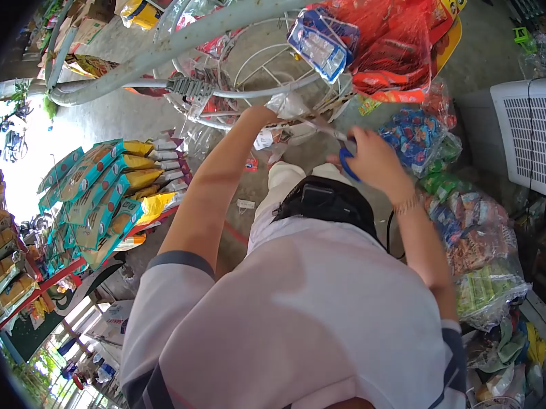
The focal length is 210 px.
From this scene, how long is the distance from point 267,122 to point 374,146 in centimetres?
21.5

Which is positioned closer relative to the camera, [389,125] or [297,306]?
[297,306]

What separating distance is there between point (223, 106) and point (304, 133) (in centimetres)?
33.6

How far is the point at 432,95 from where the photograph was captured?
81.6 cm

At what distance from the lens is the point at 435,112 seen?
0.844m

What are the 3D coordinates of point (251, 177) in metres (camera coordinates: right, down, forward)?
(-0.142, -0.177, 1.356)

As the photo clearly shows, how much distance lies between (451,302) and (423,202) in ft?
3.396

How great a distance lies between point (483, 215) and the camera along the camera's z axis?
0.590 m

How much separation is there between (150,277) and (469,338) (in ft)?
4.442

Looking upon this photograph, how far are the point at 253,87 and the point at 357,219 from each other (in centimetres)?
113.3

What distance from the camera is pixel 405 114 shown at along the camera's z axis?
98.3 cm

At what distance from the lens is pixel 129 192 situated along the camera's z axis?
0.686 meters

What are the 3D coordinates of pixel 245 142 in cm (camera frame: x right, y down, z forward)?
(-4.8, -10.7, 35.0)

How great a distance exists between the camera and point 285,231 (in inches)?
13.09

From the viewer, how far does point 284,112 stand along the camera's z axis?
100.5cm

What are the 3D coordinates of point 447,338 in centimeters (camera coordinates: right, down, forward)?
(22.5, 17.8, 15.9)

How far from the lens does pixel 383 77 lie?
238 mm

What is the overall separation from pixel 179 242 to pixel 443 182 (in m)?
1.291

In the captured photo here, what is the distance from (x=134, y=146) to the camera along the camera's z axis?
2.334 ft
